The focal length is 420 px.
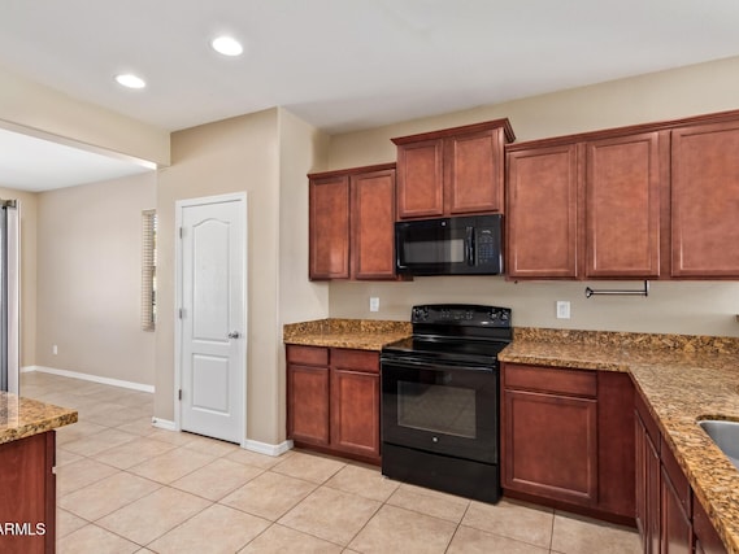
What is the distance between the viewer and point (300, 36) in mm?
2330

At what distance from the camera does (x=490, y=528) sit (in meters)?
2.29

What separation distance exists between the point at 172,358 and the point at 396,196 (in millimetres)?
2461

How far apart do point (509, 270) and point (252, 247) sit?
196 cm

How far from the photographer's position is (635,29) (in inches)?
89.0

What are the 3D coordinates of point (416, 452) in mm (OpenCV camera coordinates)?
(304, 1141, 2743)

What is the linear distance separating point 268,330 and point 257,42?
1.97 metres

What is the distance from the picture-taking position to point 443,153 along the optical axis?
2946mm

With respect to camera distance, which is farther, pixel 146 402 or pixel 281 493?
pixel 146 402

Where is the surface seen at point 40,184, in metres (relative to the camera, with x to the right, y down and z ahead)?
(-4.55, -1.28, 5.83)

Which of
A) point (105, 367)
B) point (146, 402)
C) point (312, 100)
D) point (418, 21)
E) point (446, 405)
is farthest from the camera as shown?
point (105, 367)

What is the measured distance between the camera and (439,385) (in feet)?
8.73

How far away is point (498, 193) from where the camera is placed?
2.77m

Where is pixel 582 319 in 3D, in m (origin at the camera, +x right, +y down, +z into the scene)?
(1.46, 0.29, 2.88)

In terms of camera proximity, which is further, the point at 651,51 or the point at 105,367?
the point at 105,367

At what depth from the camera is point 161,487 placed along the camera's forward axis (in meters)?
2.76

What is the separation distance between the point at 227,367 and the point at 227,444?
621 mm

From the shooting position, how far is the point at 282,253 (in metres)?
3.30

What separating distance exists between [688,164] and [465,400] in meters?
1.84

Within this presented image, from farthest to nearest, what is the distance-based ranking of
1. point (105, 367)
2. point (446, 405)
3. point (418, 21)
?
1. point (105, 367)
2. point (446, 405)
3. point (418, 21)

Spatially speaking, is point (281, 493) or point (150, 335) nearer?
point (281, 493)

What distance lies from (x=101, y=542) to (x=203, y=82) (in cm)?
279

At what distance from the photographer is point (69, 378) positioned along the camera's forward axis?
587cm
